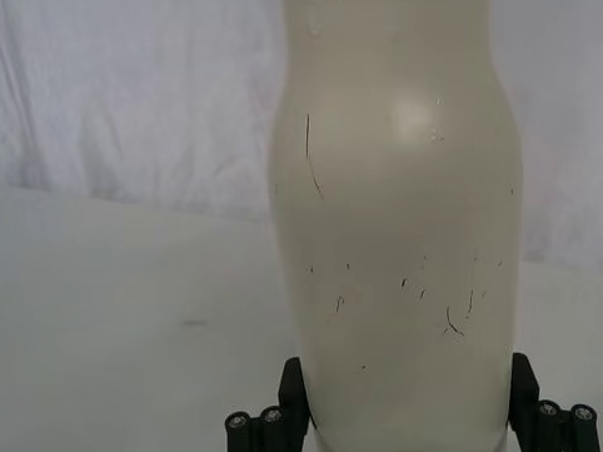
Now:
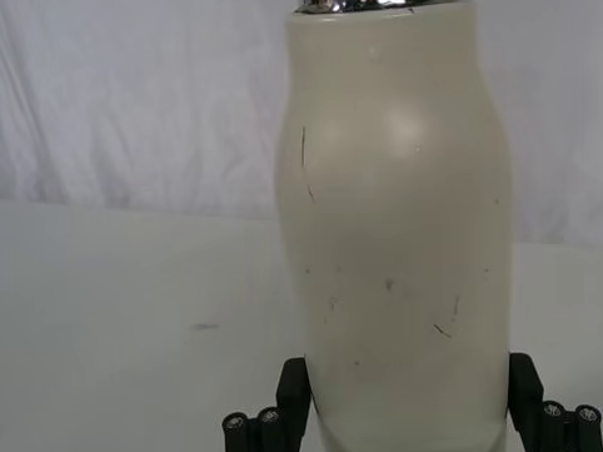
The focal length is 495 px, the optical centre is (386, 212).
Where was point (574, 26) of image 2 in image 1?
[569, 56]
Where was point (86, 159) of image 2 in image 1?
[75, 149]
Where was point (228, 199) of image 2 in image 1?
[217, 198]
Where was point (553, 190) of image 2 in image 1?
[539, 211]
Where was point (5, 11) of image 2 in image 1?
out of view
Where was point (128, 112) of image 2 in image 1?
[122, 104]
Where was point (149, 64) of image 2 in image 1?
[148, 59]
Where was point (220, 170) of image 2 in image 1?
[212, 169]
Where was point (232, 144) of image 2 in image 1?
[225, 144]
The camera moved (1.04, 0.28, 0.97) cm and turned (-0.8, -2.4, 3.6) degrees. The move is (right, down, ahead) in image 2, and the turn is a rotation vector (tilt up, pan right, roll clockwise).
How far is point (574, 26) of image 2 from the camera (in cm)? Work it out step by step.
In image 1: (569, 56)
Lens distortion: small
Without the rotation = (569, 56) rotated by (0.8, 2.4, -3.6) degrees = (583, 34)
Parallax in x = 583 - 574 = 9 px, too small to triangulate
Estimated depth ≈ 40.3 cm
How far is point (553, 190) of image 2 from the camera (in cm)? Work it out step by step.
In image 1: (539, 211)
Lens distortion: small
Without the rotation = (539, 211) rotated by (0.8, 2.4, -3.6) degrees = (561, 194)
Parallax in x = 561 - 553 = 8 px, too small to triangulate
Estimated depth ≈ 46.6 cm
